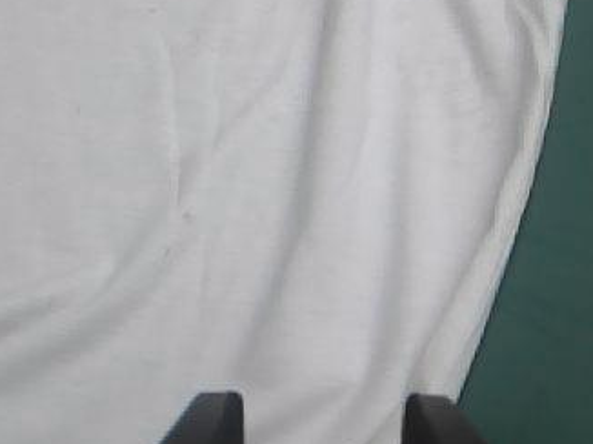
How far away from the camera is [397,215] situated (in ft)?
1.050

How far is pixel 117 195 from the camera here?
350 mm

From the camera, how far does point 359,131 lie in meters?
0.337

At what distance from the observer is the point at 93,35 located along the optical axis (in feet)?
1.226

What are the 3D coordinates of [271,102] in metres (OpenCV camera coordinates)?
(-0.009, -0.046, 0.347)

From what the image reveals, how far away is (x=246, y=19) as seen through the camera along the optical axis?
360 mm

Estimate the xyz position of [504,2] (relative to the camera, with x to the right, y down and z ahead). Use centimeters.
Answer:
(7.9, -8.3, 34.0)

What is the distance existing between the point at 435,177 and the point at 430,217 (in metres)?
0.015

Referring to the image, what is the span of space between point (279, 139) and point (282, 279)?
0.054 m

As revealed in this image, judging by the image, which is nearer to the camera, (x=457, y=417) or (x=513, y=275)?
(x=457, y=417)

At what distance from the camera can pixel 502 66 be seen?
32.7 centimetres

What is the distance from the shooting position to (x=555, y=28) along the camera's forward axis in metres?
0.334

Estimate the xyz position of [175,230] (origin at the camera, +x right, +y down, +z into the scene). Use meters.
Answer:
(-0.045, 0.003, 0.338)

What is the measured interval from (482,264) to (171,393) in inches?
4.66

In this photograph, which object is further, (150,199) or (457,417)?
(150,199)

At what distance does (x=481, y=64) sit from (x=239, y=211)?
0.105 m

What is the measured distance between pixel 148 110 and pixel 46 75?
1.96 inches

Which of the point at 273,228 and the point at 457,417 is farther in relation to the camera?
the point at 273,228

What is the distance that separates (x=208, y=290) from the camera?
32.9 centimetres

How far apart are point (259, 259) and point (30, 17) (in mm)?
150

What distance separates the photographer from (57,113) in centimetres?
36.7
